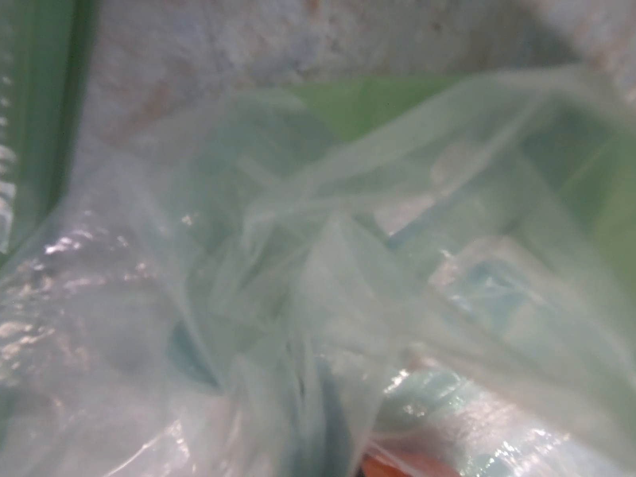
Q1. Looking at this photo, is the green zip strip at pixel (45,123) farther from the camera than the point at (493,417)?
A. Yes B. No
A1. B.

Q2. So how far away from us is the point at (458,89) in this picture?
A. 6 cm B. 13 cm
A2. A.

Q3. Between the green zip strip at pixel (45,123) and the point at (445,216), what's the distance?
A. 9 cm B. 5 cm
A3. A.

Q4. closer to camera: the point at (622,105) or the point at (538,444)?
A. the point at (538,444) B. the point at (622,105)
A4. B.

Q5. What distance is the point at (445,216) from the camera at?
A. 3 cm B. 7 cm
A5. B.

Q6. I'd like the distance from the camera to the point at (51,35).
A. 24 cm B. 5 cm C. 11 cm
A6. B.

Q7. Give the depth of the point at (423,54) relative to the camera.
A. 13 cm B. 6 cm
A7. B.

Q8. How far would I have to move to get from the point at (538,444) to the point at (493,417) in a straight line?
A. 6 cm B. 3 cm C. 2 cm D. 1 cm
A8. B.

